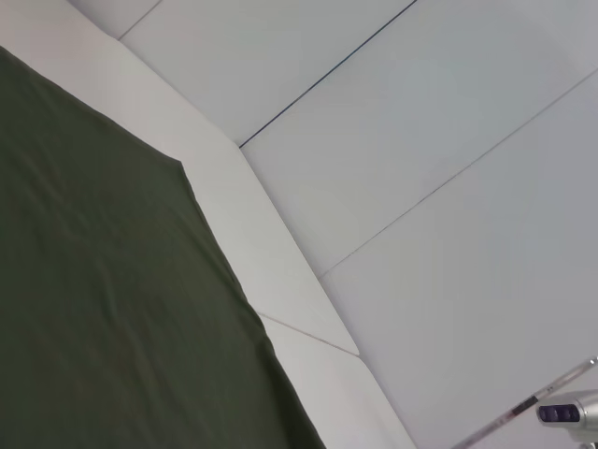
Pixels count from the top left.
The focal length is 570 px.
[request] How far off is pixel (283, 109) from whoever took this picture? Reply in plain English.
[reply] Somewhere near 129.4 cm.
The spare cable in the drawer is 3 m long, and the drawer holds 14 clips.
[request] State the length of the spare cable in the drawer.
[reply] 3 m
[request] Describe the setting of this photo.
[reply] It looks like a plain, bright space with pale panelled surfaces, seen at a tilt.
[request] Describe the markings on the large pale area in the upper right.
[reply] It is plain and smooth, crossed by thin, dark, straight diagonal lines.
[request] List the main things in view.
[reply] Dark cloth, pale panels, a thin rod, a silvery device
